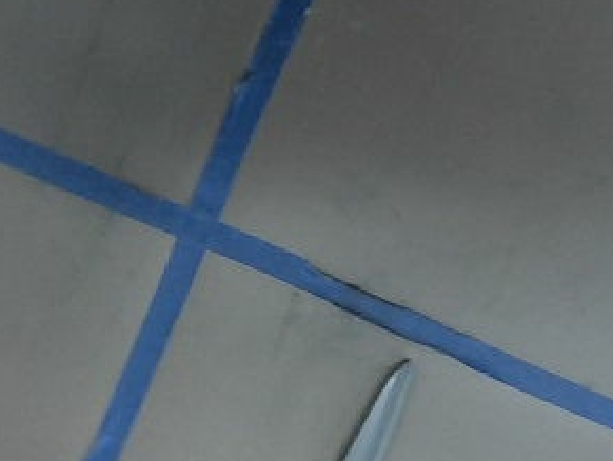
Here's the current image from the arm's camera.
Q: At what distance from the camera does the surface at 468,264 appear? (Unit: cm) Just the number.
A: 32.5
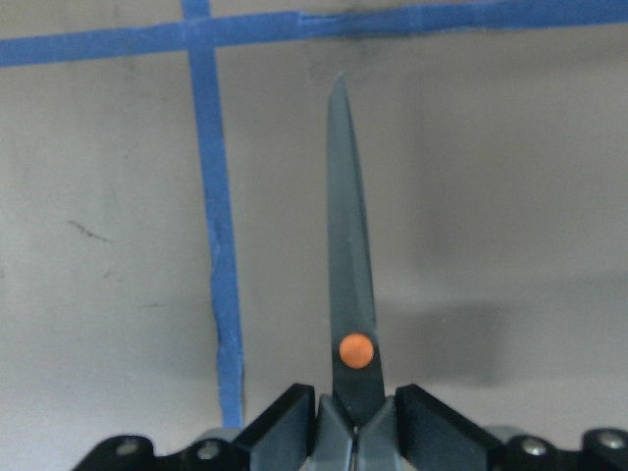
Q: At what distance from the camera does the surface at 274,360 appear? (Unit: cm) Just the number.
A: 18.0
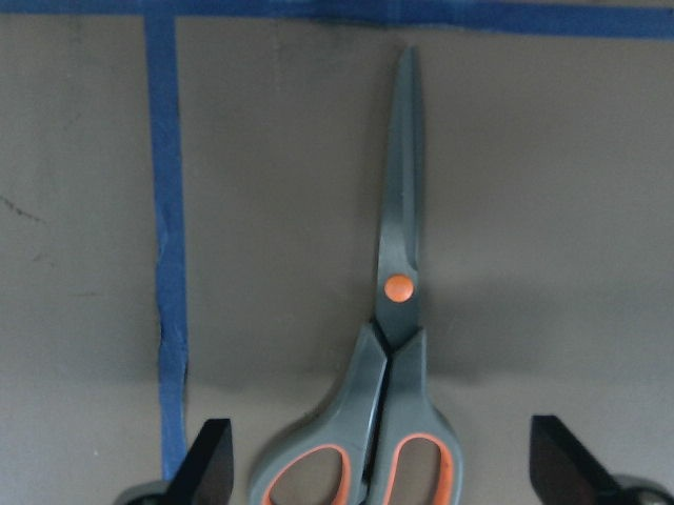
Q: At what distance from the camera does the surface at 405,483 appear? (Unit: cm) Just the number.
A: 19.1
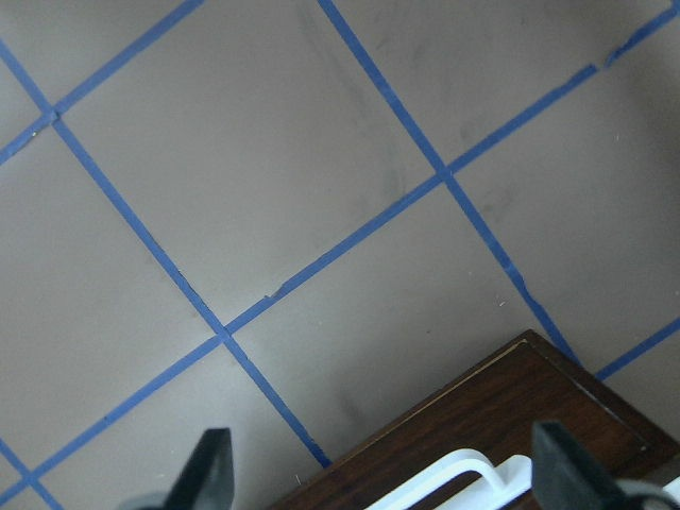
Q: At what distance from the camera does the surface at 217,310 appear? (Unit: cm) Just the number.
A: 44.6
